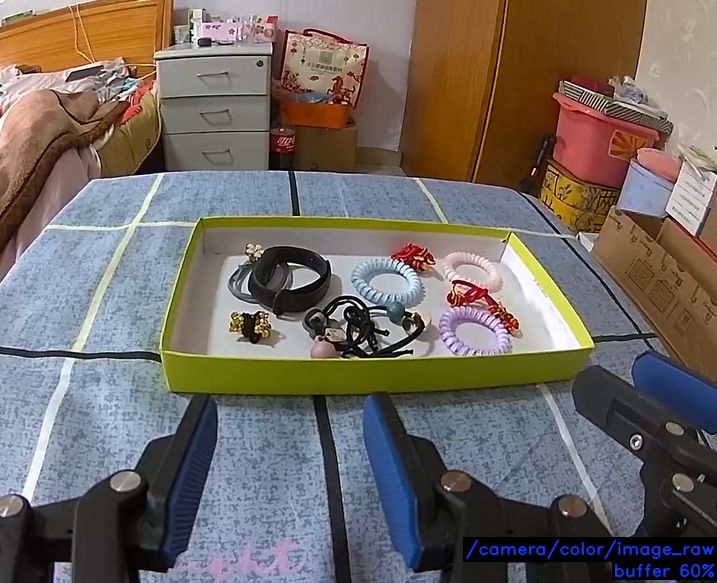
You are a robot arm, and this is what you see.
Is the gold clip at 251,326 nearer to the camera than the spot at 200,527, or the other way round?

It's the spot at 200,527.

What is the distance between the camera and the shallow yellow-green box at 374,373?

That's 8.6 inches.

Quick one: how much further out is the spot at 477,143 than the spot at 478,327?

Estimated 32.3 inches.

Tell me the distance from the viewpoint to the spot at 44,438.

The depth is 6.3 inches.

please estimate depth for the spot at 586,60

It's about 37.0 inches away.

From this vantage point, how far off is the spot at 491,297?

Looks like 12.2 inches.

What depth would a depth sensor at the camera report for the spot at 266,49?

Approximately 45.1 inches.

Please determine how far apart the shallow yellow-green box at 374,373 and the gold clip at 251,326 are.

I get 3.2 inches.

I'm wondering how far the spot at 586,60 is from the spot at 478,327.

Roughly 45.0 inches.

